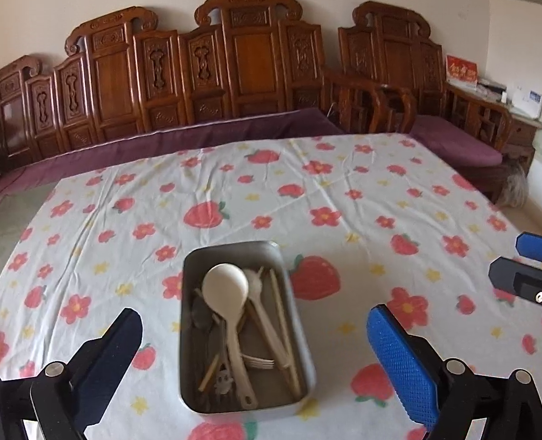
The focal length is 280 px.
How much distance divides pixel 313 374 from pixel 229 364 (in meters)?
0.091

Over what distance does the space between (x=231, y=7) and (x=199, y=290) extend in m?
1.313

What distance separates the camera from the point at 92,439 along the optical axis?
0.185 meters

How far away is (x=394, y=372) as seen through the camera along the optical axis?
0.278 ft

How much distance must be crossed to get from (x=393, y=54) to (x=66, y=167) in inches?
68.91

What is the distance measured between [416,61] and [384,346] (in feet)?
5.643

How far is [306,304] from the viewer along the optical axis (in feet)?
1.118

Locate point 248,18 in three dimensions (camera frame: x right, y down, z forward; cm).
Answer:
(-9.1, -97.4, 109.6)

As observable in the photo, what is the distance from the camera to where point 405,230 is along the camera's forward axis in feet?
1.470

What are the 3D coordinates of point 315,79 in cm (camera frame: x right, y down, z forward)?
(22.6, -70.3, 126.5)

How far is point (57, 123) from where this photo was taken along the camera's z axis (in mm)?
1108

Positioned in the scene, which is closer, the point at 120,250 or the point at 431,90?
the point at 120,250

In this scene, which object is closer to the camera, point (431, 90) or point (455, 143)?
point (455, 143)

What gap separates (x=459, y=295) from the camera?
0.331 meters

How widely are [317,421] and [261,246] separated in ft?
0.725

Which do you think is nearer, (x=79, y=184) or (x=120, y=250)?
(x=120, y=250)

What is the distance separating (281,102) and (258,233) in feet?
3.407

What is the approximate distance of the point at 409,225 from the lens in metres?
0.459

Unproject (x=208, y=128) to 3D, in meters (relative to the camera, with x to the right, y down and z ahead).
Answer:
(-0.272, -0.403, 1.169)

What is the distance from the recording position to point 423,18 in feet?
3.762

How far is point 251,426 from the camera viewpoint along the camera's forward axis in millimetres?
221

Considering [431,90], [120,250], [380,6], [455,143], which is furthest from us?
[431,90]

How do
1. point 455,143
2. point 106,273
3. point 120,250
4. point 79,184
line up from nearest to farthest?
point 106,273 < point 120,250 < point 79,184 < point 455,143
